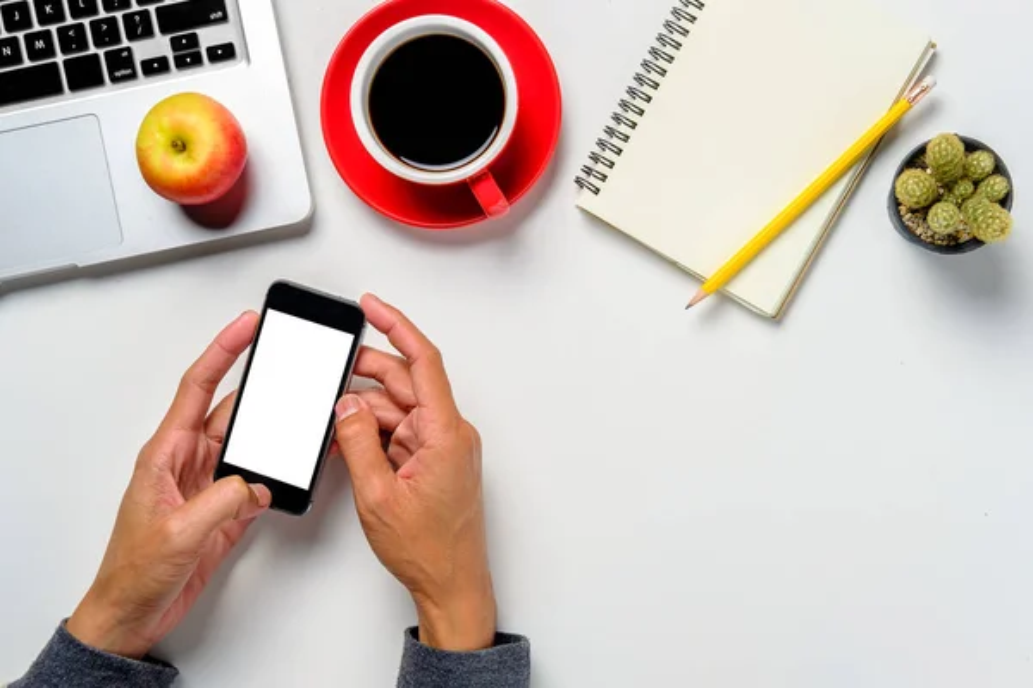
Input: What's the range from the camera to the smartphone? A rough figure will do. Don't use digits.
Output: Eight hundred one millimetres.
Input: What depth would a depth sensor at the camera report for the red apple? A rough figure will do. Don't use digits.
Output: Seven hundred seventy-nine millimetres.
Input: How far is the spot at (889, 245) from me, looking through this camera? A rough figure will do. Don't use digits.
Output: Eight hundred twenty-nine millimetres.
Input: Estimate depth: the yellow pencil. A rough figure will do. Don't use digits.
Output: Eight hundred ten millimetres.
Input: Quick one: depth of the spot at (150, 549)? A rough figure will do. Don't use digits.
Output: Seven hundred fifty-five millimetres.
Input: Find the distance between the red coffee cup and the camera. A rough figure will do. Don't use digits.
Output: Seven hundred eighty-seven millimetres.
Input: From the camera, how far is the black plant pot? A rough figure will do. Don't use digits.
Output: Seven hundred ninety-five millimetres.
